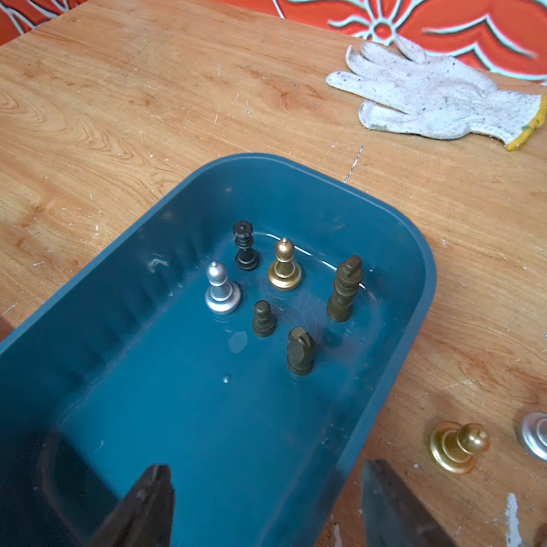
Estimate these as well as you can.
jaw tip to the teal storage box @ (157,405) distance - 14.1 cm
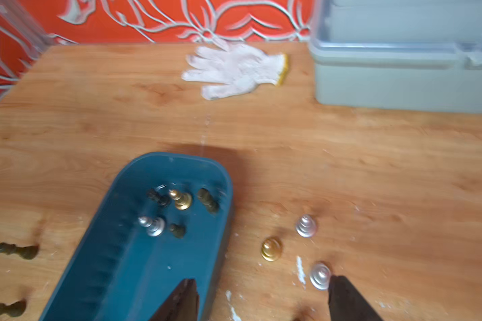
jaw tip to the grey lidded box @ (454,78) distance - 33.8 cm
